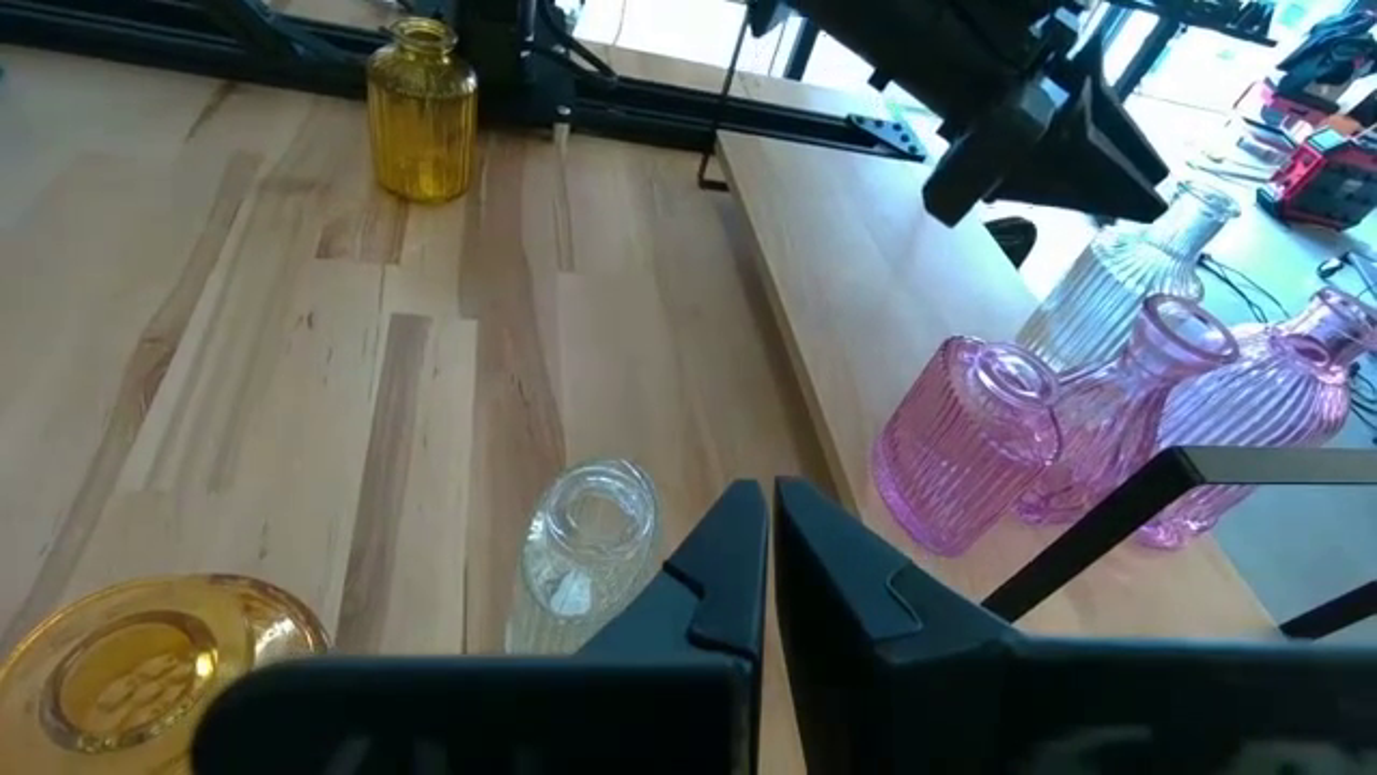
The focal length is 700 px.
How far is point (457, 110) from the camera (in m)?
0.41
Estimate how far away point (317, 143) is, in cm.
45.2
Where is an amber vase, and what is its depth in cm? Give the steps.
Position in the image: (422, 85)
Endpoints: (368, 109), (474, 109)
Size in pixels = 474 - 368 = 106 px
Actual size ≈ 5.9 cm
Distance from the camera = focal length * actual size / size in pixels = 700 * 5.9 / 106 = 39.0 cm
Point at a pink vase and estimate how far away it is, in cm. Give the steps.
Position in the image: (969, 442)
Endpoints: (896, 517), (1036, 359)
Size in pixels = sqrt((1036 - 896)^2 + (517 - 359)^2) = 211 px
Actual size ≈ 8.7 cm
Distance from the camera = focal length * actual size / size in pixels = 700 * 8.7 / 211 = 28.9 cm
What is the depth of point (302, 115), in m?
0.47
